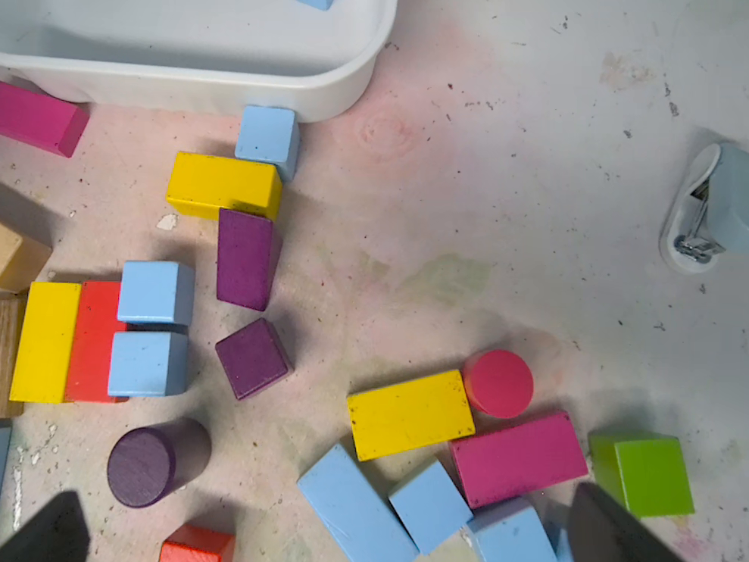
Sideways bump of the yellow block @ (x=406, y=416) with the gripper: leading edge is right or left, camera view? Right.
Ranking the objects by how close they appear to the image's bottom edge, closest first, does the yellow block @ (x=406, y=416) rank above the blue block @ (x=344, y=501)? No.
